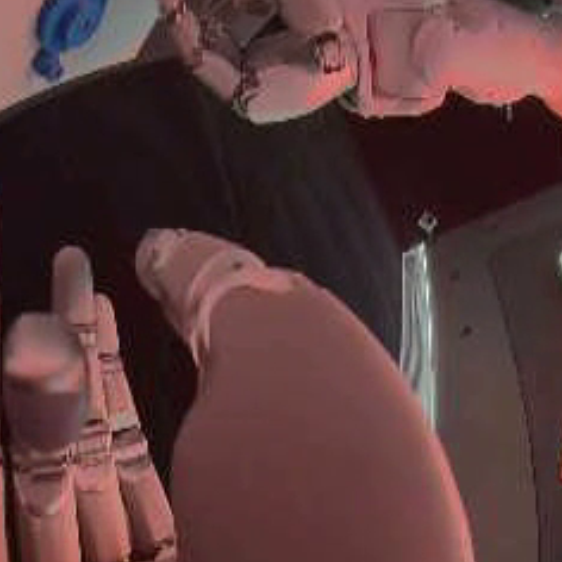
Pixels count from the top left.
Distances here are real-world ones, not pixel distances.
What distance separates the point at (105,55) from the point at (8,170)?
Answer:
15.5 cm.
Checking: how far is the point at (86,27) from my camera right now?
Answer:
19.5 cm.
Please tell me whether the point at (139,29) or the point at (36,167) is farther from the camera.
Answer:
The point at (139,29).
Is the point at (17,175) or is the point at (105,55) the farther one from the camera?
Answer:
The point at (105,55).
